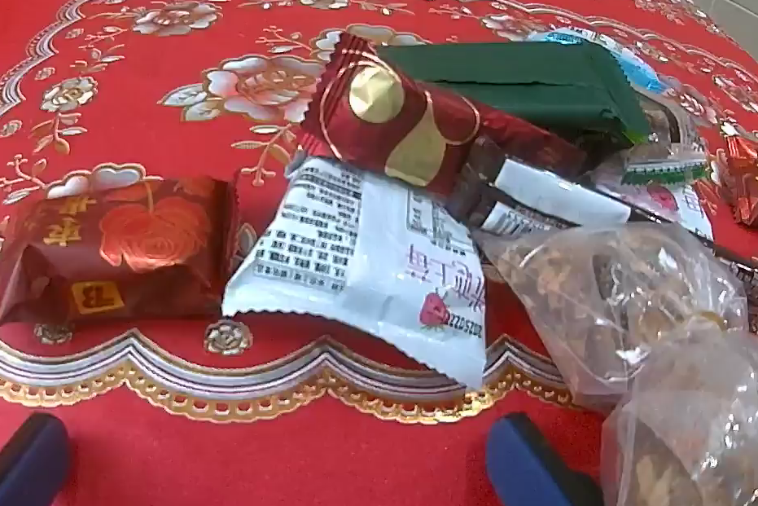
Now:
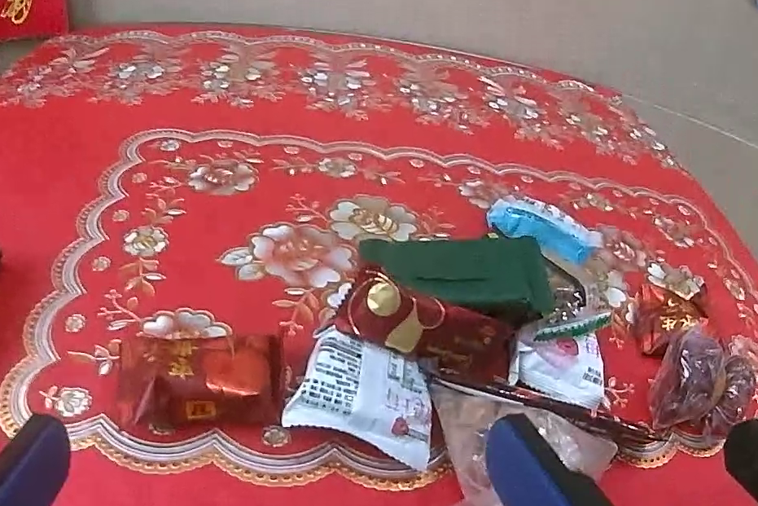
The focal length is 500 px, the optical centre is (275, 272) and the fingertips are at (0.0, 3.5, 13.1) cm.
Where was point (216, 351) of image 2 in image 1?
[124, 204]
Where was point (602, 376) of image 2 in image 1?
[713, 239]
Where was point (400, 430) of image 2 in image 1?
[436, 316]
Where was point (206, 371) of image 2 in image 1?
[103, 233]
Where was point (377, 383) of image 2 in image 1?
[389, 238]
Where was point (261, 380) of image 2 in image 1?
[192, 240]
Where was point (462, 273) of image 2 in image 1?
[507, 76]
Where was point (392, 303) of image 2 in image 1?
[390, 100]
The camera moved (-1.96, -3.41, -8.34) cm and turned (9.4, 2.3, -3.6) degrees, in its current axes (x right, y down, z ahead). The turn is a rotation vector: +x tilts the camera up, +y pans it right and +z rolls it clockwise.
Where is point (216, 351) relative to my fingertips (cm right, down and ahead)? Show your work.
In image 1: (124, 204)
Lens distortion: small
Corrected for the turn = (124, 204) rotated by (-9.4, -2.3, 3.6) degrees = (106, 276)
Shift in x = 106 − 216 = -110 px
Pixels from centre = 106 − 275 = -169 px
Depth = (focal length × move right − pixels from centre × move ahead) ÷ shift = (500 × (-1.96) − (-169) × (-8.34)) ÷ (-110) = (-980 − 1409.46) ÷ (-110) = -2389.46 ÷ (-110) = 21.7 cm
Right of the camera = (x − centre x) × depth ÷ focal length = (216 − 275) × 21.7 ÷ 500 = -2.6 cm
Down from the camera = (y − centre y) × depth ÷ focal length = (351 − 272) × 21.7 ÷ 500 = 3.4 cm
Offset = (right, down, depth) − fingertips = (-2.6, 3.4, 21.7) − (0.0, 3.5, 13.1) = (-2.6, -0.1, 8.6) cm
Would the fingertips close on that exact spot? no
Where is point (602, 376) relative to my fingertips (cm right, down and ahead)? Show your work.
In image 1: (713, 239)
Lens distortion: too large to triangulate
Depth ≈ 21.5 cm
Right of the camera ≈ 16.9 cm
Down from the camera ≈ 5.3 cm
Offset = (right, down, depth) − fingertips = (16.9, 5.3, 21.5) − (0.0, 3.5, 13.1) = (16.9, 1.8, 8.4) cm
Would the fingertips close on that exact spot? no
